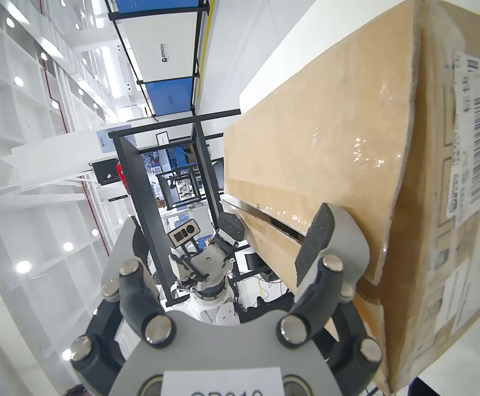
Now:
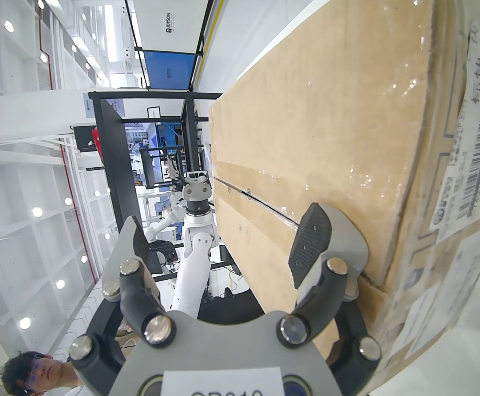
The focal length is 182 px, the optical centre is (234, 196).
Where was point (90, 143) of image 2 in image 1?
[109, 176]
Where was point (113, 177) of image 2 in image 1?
[140, 204]
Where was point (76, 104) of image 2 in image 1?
[91, 143]
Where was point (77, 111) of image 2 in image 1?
[93, 149]
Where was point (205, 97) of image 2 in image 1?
[211, 117]
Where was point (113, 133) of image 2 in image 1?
[134, 164]
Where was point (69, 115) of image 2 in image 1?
[86, 153]
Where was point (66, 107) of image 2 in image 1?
[82, 146]
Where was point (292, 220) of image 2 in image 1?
hidden
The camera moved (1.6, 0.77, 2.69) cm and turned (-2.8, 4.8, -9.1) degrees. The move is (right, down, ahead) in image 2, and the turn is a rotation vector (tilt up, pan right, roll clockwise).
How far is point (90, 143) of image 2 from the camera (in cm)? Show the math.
Same point in image 1: (109, 176)
Lens distortion: too large to triangulate
Depth by eye ~ 344.3 cm
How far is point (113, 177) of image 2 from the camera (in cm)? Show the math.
Same point in image 1: (140, 204)
Lens distortion: small
Corrected for the turn = (140, 204) rotated by (2.8, -4.8, 9.1) degrees = (120, 178)
Parallax in x = 120 - 113 = 7 px, too small to triangulate
Depth by eye ~ 69.9 cm
